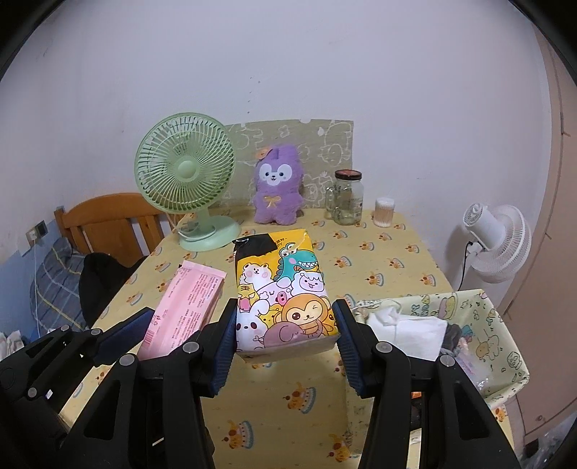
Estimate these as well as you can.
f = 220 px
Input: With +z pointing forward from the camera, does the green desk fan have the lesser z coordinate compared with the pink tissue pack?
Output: no
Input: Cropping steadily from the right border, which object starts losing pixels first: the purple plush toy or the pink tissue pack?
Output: the purple plush toy
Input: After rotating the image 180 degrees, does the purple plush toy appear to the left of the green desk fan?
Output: yes
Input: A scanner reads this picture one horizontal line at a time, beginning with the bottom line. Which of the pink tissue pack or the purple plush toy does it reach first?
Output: the pink tissue pack
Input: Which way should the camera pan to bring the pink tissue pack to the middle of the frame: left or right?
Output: left
